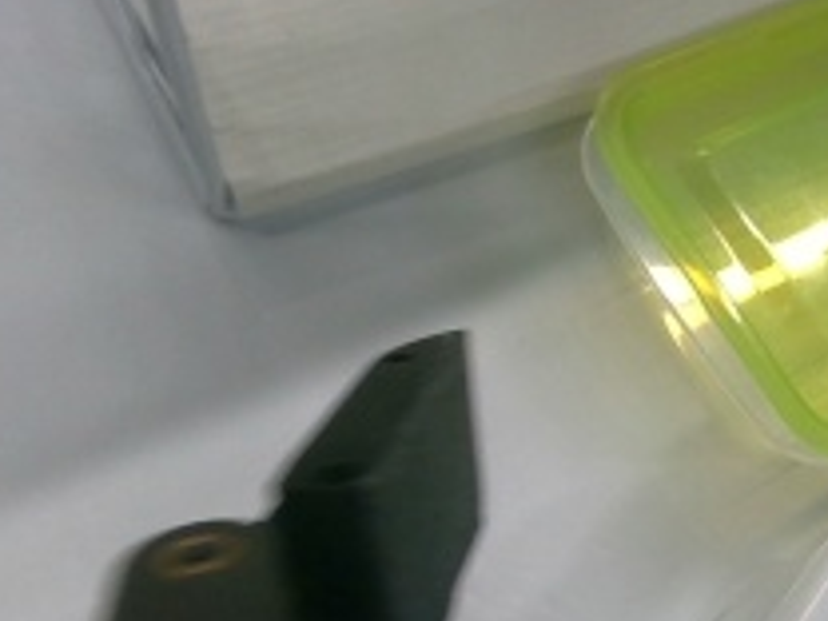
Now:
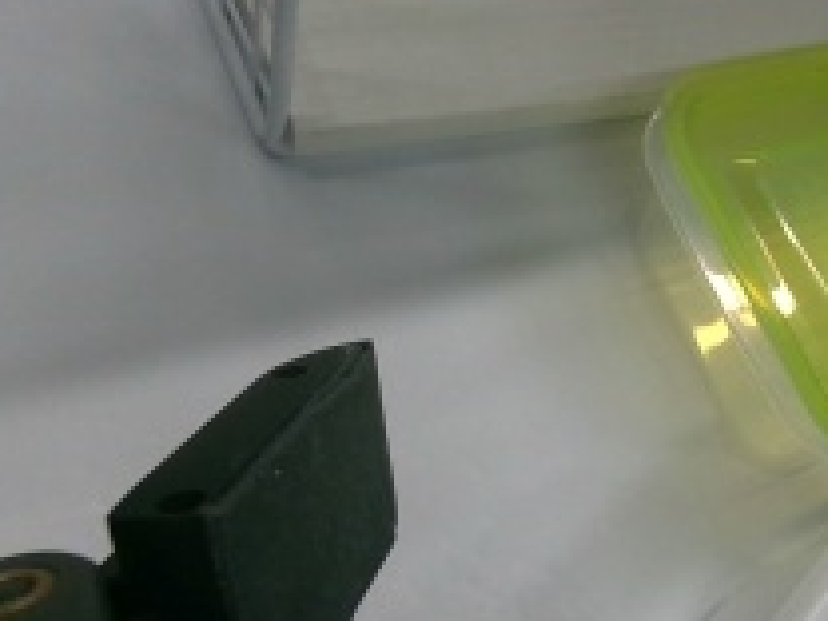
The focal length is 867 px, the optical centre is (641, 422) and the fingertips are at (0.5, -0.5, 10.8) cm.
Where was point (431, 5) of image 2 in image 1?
[359, 38]
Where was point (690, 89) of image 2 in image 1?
[627, 88]
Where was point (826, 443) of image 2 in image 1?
[800, 446]
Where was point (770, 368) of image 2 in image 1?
[733, 373]
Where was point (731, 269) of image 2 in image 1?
[683, 273]
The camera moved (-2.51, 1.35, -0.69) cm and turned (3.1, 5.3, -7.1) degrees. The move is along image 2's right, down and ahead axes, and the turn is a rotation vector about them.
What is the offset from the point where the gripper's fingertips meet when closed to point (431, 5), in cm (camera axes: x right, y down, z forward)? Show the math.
In image 1: (359, 38)
Lens distortion: small
Without the rotation = (359, 38) rotated by (-3.1, -5.3, 7.1) degrees = (323, 45)
Parallax in x = 323 - 431 = -108 px
Pixels from centre = 323 - 641 = -318 px
Depth = (focal length * move right - pixels from centre * move ahead) / parallax = (867 * (-2.51) - (-318) * (-0.69)) / (-108) = (-2176.17 - 219.42) / (-108) = -2395.59 / (-108) = 22.2 cm
Right of the camera = (x - centre x) * depth / focal length = (431 - 641) * 22.2 / 867 = -5.4 cm
Down from the camera = (y - centre y) * depth / focal length = (5 - 422) * 22.2 / 867 = -10.7 cm
From the fingertips = (right, down, depth) - fingertips = (-5.4, -10.7, 22.2) - (0.5, -0.5, 10.8) = (-5.9, -10.2, 11.4) cm
If I closed now, would that point be between the fingertips? no
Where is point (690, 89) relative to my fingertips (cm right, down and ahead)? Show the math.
In image 1: (627, 88)
Lens distortion: small
Without the rotation = (627, 88) rotated by (-3.1, -5.3, 7.1) degrees = (586, 136)
Parallax in x = 586 - 690 = -104 px
Pixels from centre = 586 - 641 = -55 px
Depth = (focal length * move right - pixels from centre * move ahead) / parallax = (867 * (-2.51) - (-55) * (-0.69)) / (-104) = (-2176.17 - 37.95) / (-104) = -2214.12 / (-104) = 21.3 cm
Right of the camera = (x - centre x) * depth / focal length = (690 - 641) * 21.3 / 867 = 1.2 cm
Down from the camera = (y - centre y) * depth / focal length = (89 - 422) * 21.3 / 867 = -8.2 cm
From the fingertips = (right, down, depth) - fingertips = (1.2, -8.2, 21.3) - (0.5, -0.5, 10.8) = (0.7, -7.7, 10.5) cm
If I closed now, would that point be between the fingertips? no
